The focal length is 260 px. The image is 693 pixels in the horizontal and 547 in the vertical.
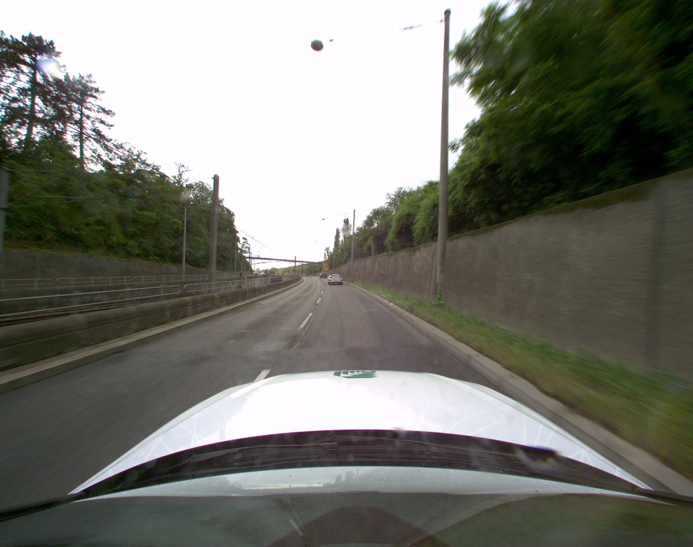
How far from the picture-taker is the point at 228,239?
224 ft

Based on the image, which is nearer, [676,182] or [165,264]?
[676,182]

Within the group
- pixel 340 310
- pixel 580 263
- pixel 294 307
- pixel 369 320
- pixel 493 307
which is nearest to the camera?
pixel 580 263

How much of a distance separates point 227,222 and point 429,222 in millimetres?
77777

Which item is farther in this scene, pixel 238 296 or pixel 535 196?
pixel 238 296

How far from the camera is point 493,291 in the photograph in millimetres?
6279

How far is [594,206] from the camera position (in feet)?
12.8

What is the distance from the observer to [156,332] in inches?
245

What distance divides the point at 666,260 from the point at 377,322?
18.7 feet

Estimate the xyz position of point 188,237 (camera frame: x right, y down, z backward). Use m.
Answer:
(-26.47, -5.50, -42.16)

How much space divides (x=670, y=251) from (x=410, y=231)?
1559 cm

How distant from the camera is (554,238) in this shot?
4615mm

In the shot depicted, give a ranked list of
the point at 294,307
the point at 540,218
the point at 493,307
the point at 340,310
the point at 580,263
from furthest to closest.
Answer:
1. the point at 294,307
2. the point at 340,310
3. the point at 493,307
4. the point at 540,218
5. the point at 580,263

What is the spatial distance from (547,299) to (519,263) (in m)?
1.07

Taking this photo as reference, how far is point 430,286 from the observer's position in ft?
34.6

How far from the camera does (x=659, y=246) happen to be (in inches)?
121

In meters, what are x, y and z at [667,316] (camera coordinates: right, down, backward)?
(3.55, 0.50, -2.91)

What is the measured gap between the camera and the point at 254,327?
24.1 ft

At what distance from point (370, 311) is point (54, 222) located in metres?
32.0

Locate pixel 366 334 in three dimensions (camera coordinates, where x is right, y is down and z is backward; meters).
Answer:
(0.38, 1.54, -6.47)

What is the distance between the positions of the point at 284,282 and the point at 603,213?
23330 mm

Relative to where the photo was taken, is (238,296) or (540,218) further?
(238,296)

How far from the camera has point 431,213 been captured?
12.8 m
